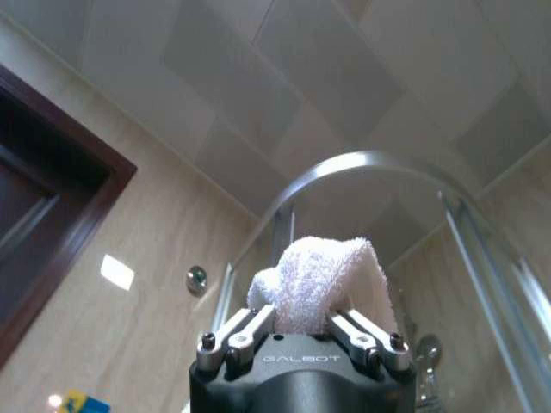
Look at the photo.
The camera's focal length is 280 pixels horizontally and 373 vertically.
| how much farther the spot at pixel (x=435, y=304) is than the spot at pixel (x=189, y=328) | 9.8 in |
